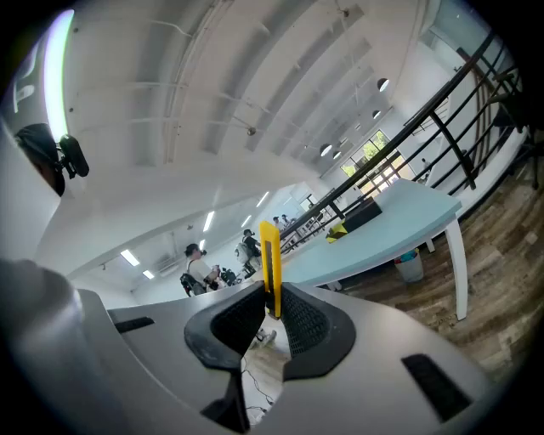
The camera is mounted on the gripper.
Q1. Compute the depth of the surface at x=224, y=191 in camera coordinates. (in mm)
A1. 2537 mm

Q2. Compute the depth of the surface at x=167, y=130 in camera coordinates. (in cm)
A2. 153.7 cm

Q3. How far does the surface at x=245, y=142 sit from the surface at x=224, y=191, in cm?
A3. 199.9 cm

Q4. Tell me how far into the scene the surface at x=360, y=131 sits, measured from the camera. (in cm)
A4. 471.2 cm

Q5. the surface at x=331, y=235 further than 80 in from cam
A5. no

